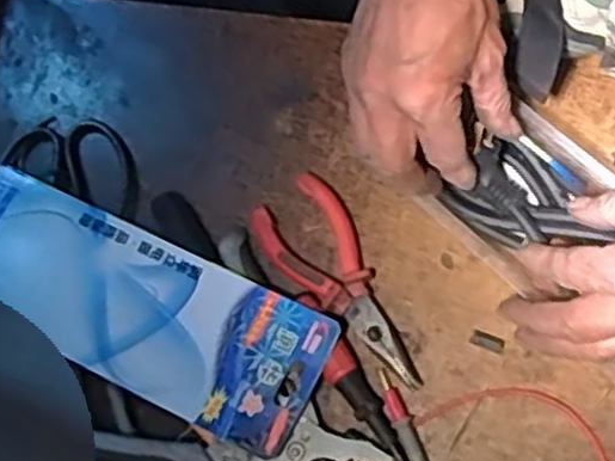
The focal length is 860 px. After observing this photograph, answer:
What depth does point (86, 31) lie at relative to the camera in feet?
2.02

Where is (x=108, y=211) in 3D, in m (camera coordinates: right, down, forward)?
(-0.125, -0.013, 0.571)

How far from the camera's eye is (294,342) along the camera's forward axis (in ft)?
1.70

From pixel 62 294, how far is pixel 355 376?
18.7 centimetres

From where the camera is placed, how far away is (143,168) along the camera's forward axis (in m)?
0.58

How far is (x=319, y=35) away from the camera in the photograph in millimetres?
580

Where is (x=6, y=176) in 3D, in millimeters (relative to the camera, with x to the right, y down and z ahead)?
(-190, -36, 582)

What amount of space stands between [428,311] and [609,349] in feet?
0.39

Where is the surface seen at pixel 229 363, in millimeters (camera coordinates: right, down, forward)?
(-44, 77, 521)

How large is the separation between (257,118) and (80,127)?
0.12m

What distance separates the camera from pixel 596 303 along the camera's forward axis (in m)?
0.43

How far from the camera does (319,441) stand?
50.9 centimetres

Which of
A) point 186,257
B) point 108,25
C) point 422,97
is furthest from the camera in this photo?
point 108,25

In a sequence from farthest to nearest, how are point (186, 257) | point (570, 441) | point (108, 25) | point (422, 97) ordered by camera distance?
point (108, 25), point (186, 257), point (570, 441), point (422, 97)

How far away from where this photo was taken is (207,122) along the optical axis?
0.58 metres

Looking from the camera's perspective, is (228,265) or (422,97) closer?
(422,97)

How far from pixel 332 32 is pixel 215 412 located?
255mm

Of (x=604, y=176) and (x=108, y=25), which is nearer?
(x=604, y=176)

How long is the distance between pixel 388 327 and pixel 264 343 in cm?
7.4

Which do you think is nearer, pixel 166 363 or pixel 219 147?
pixel 166 363

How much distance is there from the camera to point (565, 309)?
449 millimetres

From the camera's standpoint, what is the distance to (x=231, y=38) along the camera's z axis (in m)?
0.59

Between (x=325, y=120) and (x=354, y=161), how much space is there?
3.4cm
